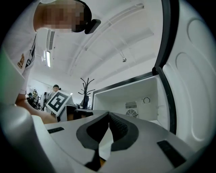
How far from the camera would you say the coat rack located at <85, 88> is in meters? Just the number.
1.25
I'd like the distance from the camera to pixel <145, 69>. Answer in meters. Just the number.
3.32
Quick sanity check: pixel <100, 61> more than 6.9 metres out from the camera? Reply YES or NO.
NO
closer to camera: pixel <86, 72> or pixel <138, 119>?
pixel <138, 119>
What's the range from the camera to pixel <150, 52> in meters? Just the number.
2.33
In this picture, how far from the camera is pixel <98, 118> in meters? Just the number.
0.07
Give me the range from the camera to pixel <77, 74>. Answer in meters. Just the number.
4.20
